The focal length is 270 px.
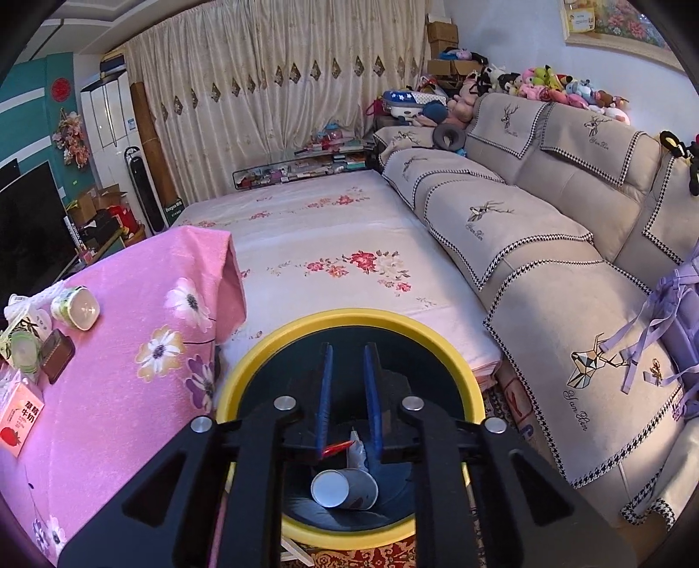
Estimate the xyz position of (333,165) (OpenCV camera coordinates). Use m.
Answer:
(-0.115, -1.060, 2.202)

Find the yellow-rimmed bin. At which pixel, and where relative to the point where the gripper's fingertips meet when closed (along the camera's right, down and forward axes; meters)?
(463, 363), offset (0.106, 0.035, 0.094)

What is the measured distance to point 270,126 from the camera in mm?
2261

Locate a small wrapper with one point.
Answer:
[356, 450]

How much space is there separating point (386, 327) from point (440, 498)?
0.238 metres

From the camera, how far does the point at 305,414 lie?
7.4 cm

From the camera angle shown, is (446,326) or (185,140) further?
(185,140)

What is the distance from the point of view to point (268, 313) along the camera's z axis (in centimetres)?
98.1

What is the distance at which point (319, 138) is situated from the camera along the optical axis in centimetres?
234.6

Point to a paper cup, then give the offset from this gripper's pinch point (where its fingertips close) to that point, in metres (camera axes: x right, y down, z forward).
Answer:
(345, 487), offset (-0.003, 0.218, 0.140)

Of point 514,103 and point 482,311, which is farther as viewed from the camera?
point 514,103

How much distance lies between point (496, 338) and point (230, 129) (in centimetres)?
277.1

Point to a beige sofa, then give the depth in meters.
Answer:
[546,245], 0.679 meters

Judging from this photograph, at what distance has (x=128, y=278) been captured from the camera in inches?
11.74

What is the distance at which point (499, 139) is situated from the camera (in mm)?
1279

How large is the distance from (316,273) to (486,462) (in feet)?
3.618

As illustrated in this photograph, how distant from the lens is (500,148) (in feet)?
4.172

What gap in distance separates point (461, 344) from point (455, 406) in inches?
24.72

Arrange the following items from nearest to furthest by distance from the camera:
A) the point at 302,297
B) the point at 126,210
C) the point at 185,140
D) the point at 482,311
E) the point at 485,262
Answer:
1. the point at 485,262
2. the point at 482,311
3. the point at 302,297
4. the point at 126,210
5. the point at 185,140

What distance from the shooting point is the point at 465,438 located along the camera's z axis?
0.065 meters

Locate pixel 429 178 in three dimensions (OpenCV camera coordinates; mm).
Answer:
(414, -536, 1231)
